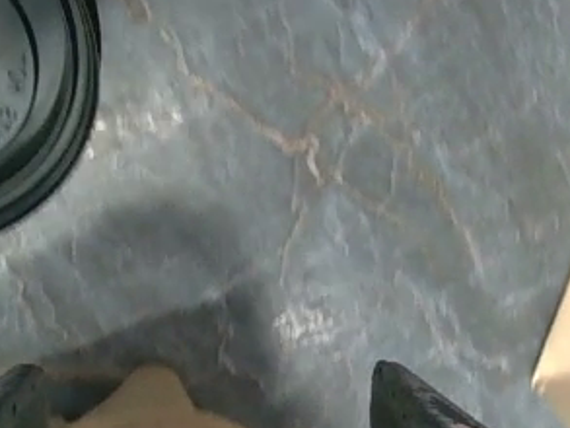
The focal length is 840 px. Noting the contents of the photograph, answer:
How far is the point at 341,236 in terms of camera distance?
9.61 inches

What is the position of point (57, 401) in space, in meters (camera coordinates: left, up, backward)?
(0.073, -0.060, -0.259)

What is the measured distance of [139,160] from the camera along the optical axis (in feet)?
0.729

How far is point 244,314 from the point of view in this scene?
253 mm

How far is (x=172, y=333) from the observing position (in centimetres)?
25.2

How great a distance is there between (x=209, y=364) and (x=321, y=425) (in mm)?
48

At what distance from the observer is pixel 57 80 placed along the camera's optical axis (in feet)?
0.608

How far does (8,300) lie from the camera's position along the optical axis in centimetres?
23.7

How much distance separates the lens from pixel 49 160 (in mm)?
189

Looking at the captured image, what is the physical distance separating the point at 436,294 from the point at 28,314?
123mm

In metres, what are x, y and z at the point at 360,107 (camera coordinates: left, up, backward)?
(-0.019, 0.027, -0.225)

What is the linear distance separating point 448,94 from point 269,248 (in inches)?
2.52

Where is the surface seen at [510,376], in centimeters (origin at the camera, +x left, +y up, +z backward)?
(-7.4, -5.4, -28.2)

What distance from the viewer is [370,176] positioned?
0.773 ft

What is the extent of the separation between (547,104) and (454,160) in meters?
0.028

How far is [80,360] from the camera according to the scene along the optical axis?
25.2 centimetres

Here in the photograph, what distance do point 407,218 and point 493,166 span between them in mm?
27
